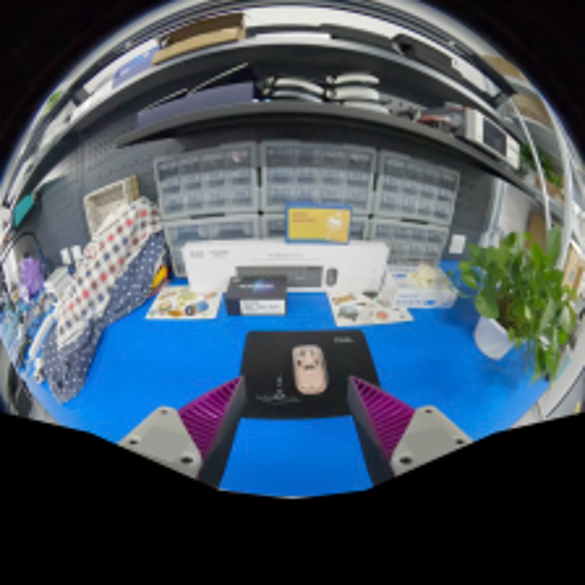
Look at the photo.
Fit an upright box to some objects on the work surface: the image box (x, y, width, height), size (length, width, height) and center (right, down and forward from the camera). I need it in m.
black mouse pad: [240, 329, 139, 89], [0.260, 0.195, 0.023], [0.033, 0.141, 0.414] m

